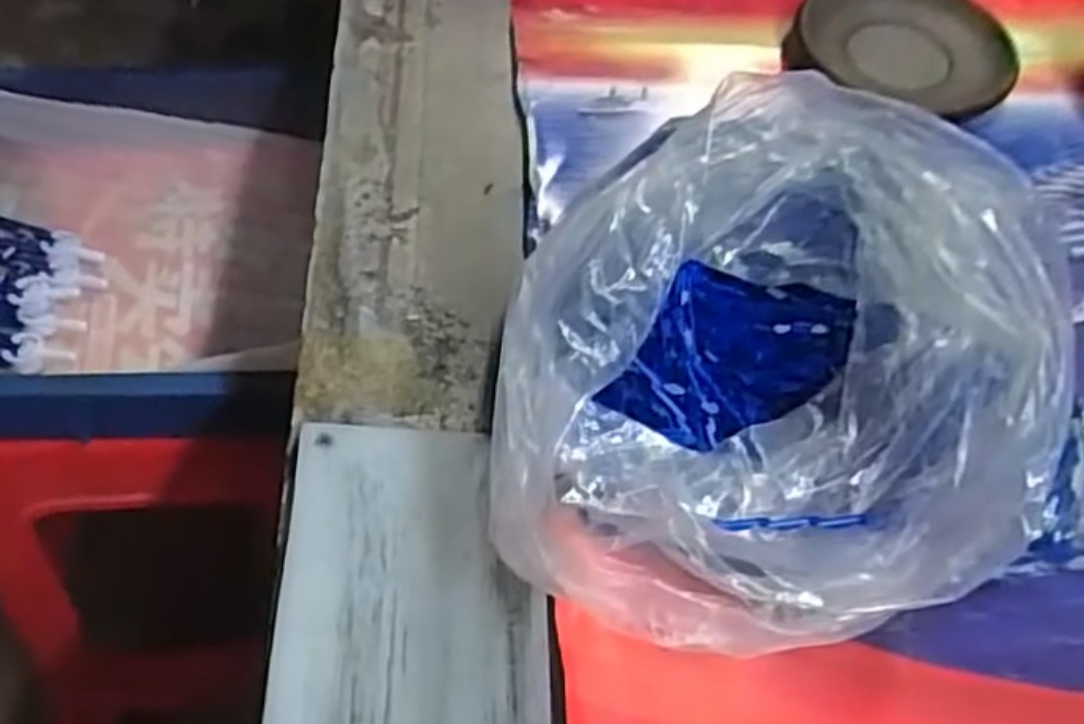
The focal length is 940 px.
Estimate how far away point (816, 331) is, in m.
0.26
